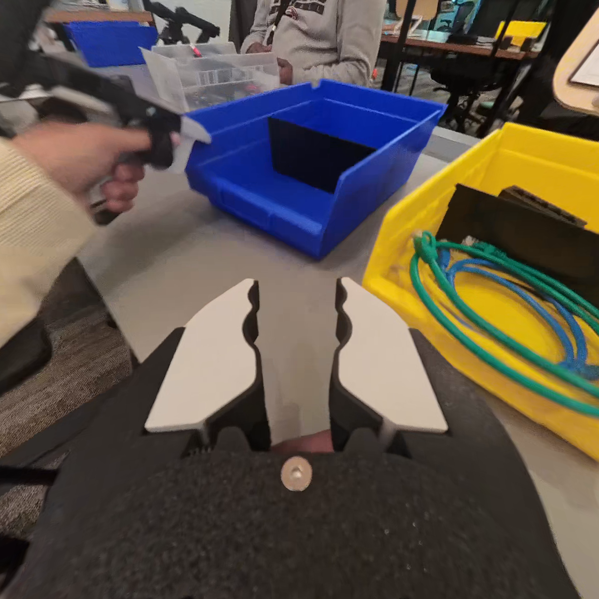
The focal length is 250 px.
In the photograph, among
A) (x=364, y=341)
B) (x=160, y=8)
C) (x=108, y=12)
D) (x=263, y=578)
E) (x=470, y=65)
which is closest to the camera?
(x=263, y=578)

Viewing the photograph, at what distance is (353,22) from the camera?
0.884m

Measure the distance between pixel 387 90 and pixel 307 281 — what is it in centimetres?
108.1

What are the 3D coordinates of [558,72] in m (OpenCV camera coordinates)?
(0.337, -0.295, 0.327)

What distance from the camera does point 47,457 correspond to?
731 mm

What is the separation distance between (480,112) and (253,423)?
366.4cm

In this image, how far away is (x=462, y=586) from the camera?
0.037 m

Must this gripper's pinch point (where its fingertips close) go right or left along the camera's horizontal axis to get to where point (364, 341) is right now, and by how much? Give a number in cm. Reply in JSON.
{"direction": "right", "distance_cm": 2.3}

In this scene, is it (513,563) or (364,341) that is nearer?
(513,563)

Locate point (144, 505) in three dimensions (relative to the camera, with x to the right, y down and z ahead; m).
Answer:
(-0.028, 0.037, 0.045)

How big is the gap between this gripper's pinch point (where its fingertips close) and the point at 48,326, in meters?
1.312

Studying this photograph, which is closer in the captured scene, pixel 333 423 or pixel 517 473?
pixel 517 473

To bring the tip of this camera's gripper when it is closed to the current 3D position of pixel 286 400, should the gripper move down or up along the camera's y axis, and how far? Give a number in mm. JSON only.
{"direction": "down", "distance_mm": 86}

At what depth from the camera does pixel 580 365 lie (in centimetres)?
18.5

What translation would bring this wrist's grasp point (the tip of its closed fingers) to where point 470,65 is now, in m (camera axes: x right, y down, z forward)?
(1.238, -1.683, 1.676)

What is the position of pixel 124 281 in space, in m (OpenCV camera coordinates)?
(-0.178, -0.018, 0.255)

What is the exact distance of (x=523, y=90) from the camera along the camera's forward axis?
52.41 inches

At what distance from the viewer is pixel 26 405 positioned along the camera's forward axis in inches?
31.89

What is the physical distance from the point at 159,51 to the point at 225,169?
631 mm

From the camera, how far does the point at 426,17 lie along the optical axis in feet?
6.350

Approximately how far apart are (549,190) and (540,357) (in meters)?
0.286

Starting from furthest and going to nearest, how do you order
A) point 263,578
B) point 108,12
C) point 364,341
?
point 108,12, point 364,341, point 263,578

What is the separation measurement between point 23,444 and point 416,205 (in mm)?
1175

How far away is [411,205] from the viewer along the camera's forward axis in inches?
7.32

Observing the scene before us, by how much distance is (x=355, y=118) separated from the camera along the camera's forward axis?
0.420 meters

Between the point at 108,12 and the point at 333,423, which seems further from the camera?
the point at 108,12

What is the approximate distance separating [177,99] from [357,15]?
29.22 inches
